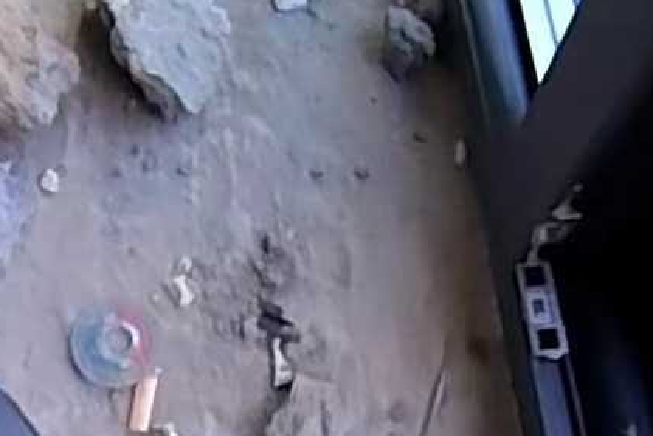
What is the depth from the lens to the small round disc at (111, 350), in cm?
61.8
